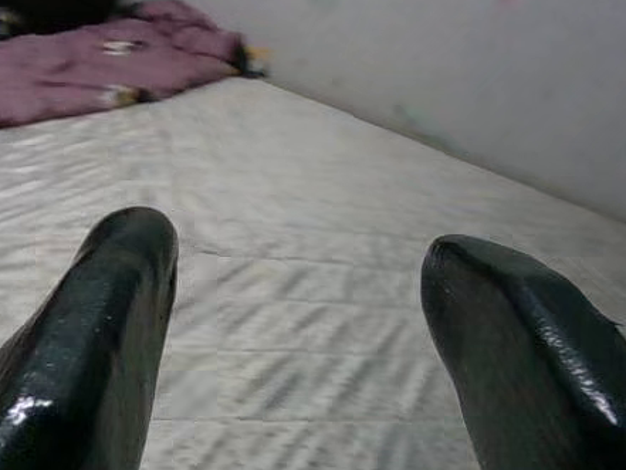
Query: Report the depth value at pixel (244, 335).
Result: It's roughly 681 millimeters from the lens.
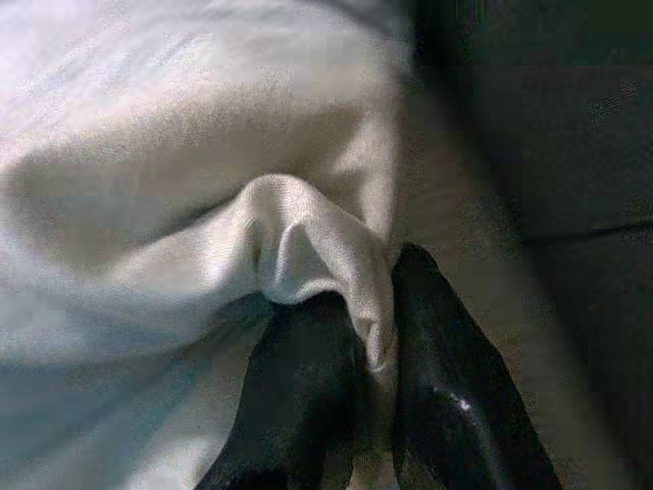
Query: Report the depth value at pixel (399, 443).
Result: It's roughly 66 millimeters from the lens.
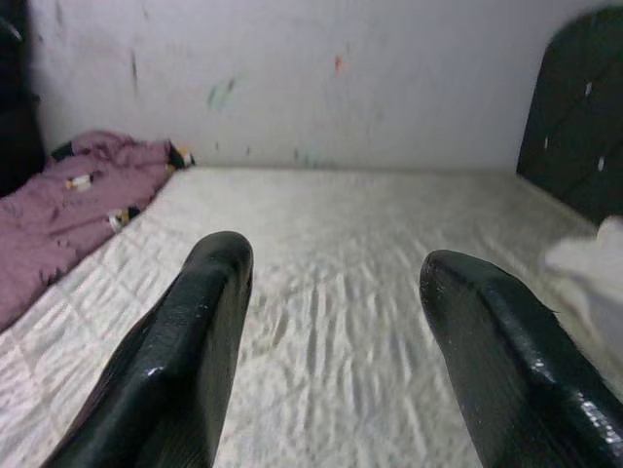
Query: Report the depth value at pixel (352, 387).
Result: It's roughly 577 millimeters from the lens.
